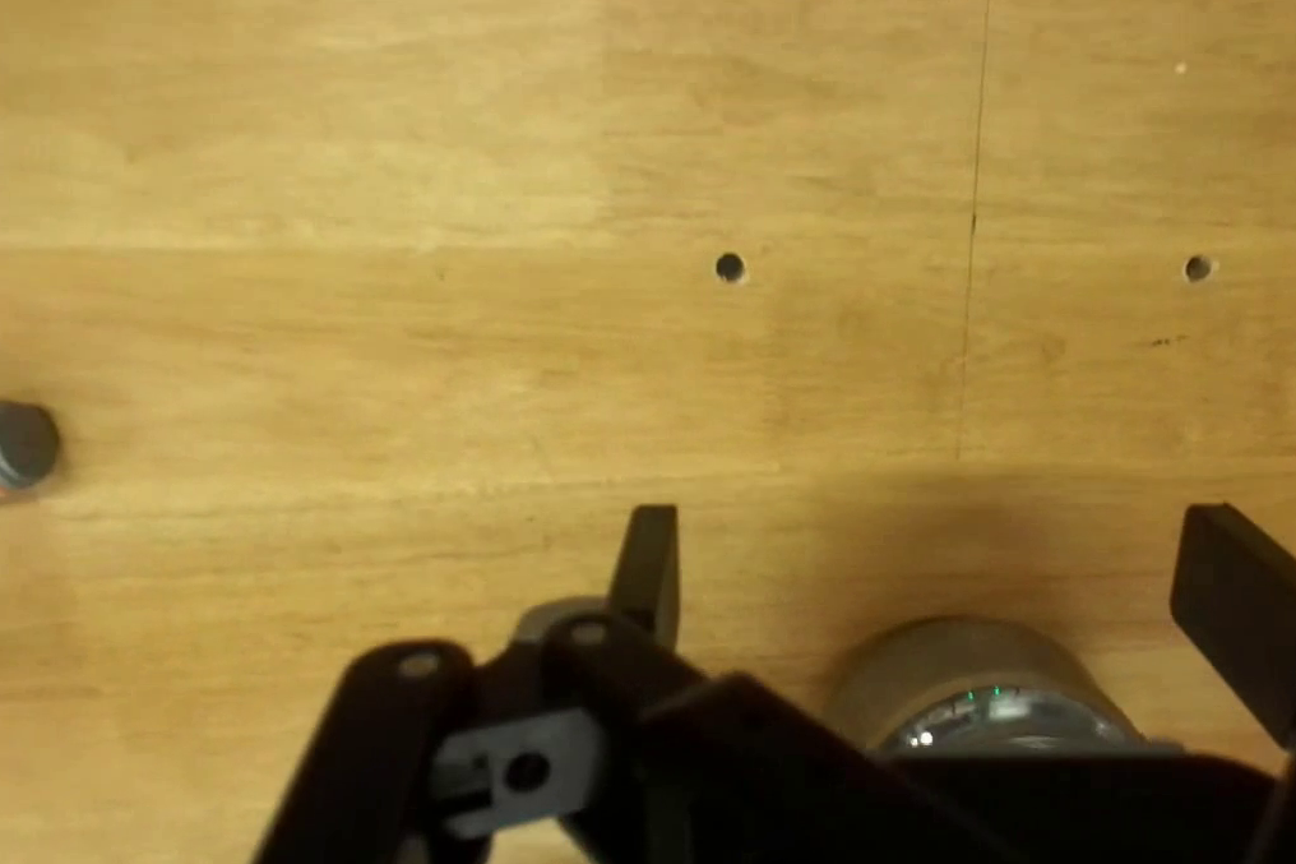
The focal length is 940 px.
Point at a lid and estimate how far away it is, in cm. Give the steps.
Position in the image: (13, 426)
Edge pixels: (14, 402), (14, 489)
Span in the image = 489 - 402 = 87 px
Real span: about 2.7 cm
Distance = focal length * real span / span in the image = 940 * 2.7 / 87 = 29.2 cm
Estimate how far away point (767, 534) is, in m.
0.333
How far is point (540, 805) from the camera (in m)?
0.114
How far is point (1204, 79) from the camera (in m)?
0.303
